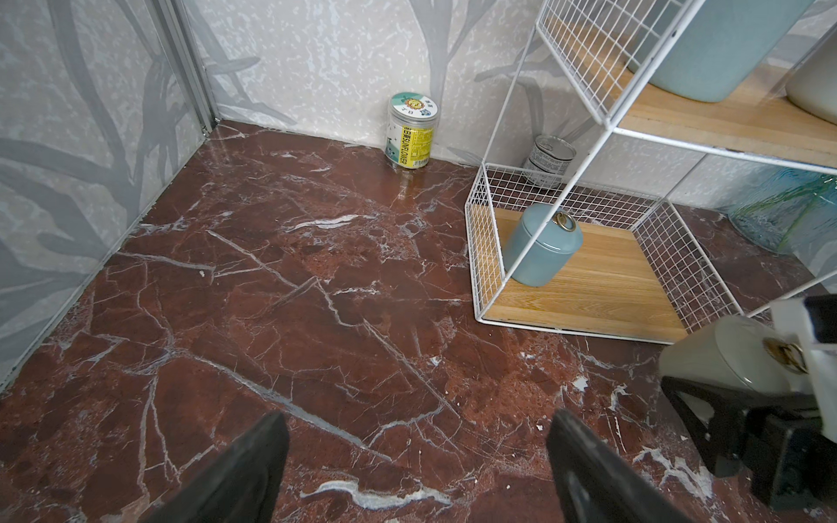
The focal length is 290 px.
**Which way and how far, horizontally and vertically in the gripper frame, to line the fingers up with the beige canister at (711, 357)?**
Move 0.256 metres right and 0.097 metres down.

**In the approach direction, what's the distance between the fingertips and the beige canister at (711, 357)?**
0.129 metres from the fingertips.

